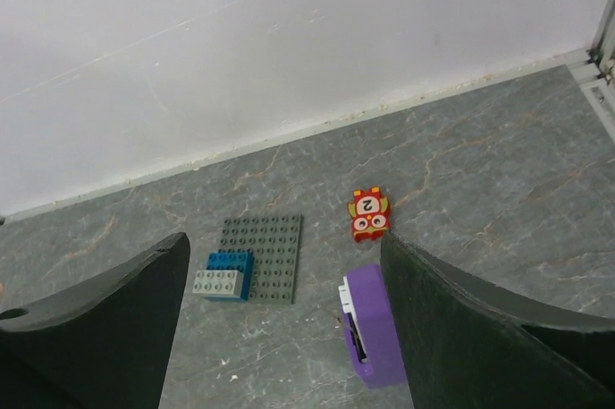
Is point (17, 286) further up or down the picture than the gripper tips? down
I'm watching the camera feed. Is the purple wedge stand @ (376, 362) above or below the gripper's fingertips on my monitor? below
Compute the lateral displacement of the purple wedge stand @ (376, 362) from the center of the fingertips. 8.5 centimeters to the right
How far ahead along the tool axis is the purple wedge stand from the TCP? 2.5 centimeters
